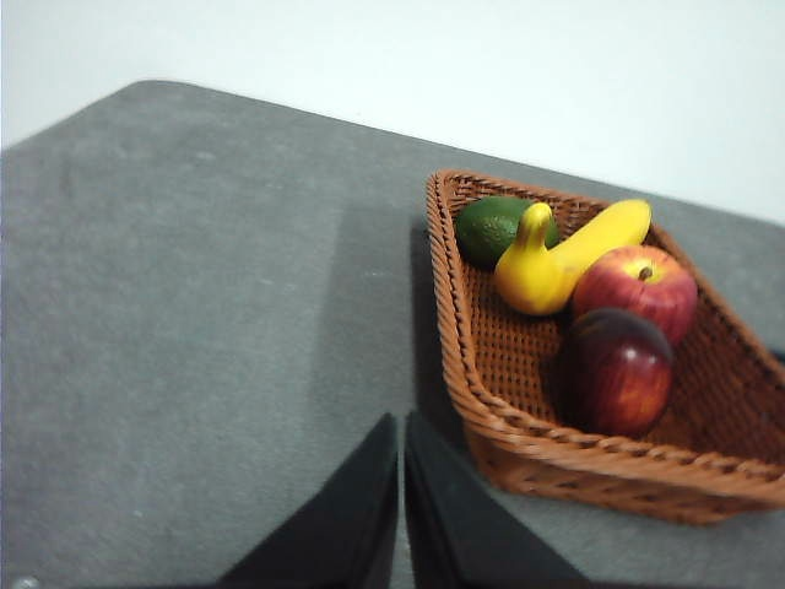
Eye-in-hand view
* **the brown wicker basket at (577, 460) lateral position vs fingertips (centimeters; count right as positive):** 6.8
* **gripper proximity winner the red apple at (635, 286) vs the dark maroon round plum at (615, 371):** dark maroon round plum
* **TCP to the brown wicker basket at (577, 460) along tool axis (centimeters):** 7.9
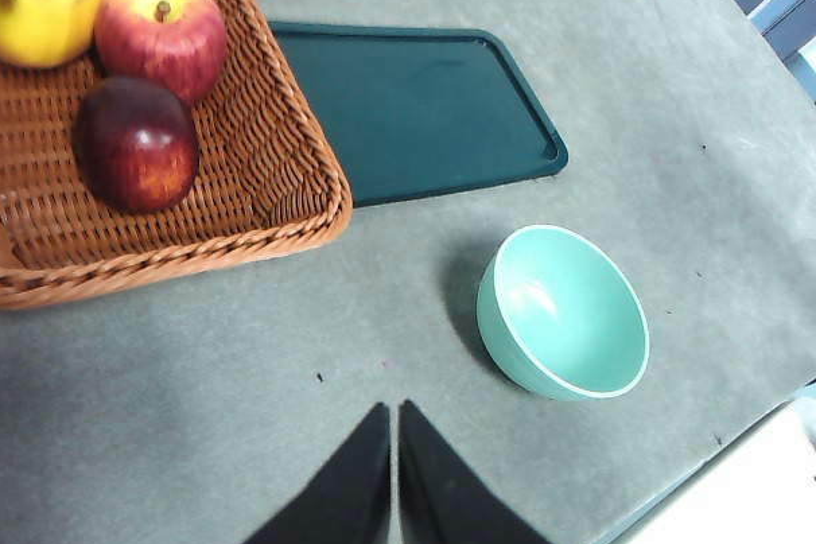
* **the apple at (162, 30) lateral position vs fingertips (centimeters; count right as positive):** -12.4
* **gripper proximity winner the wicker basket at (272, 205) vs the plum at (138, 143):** plum
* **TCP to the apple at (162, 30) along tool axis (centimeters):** 24.4
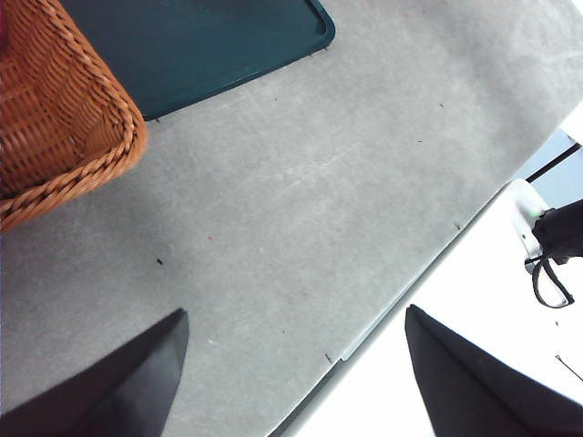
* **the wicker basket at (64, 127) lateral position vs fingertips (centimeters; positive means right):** -17.4
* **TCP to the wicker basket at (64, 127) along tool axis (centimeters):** 20.6
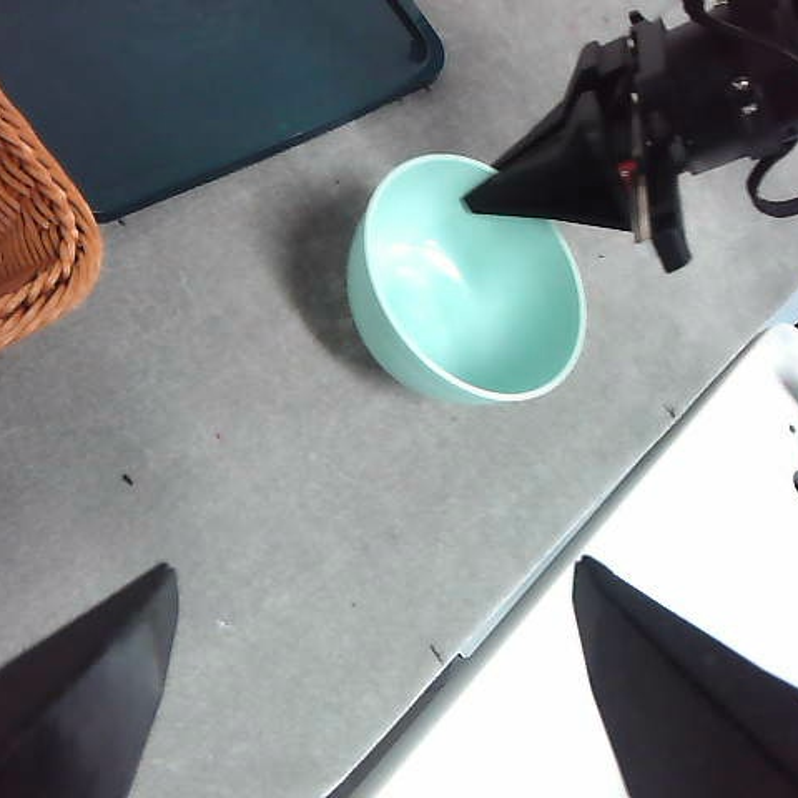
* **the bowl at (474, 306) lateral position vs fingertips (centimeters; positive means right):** 5.1
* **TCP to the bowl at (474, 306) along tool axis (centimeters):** 29.0
